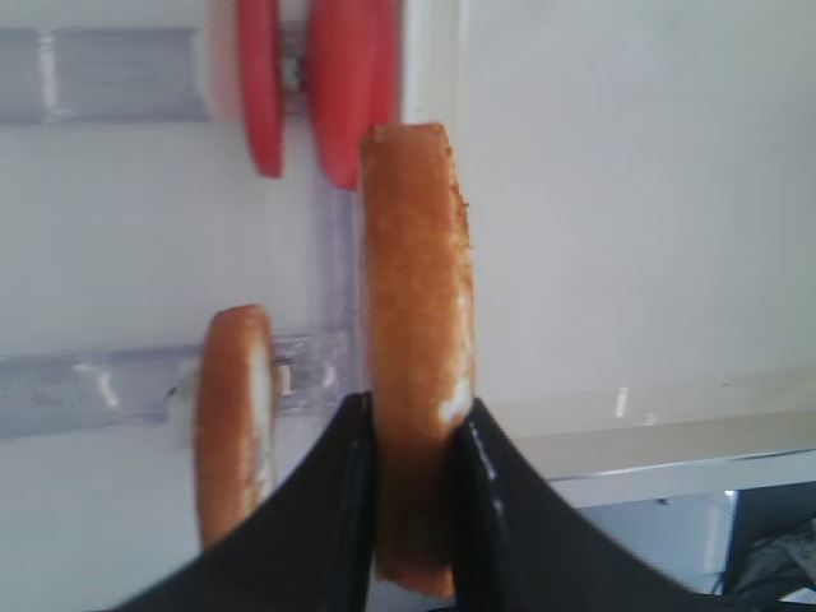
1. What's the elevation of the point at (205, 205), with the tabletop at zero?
~0.0 centimetres
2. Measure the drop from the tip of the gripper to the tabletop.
~16.2 centimetres
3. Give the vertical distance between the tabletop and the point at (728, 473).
~1.6 centimetres
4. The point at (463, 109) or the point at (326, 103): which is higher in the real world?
The point at (326, 103)
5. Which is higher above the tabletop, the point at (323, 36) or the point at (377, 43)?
The point at (377, 43)
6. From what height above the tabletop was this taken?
~26.9 centimetres
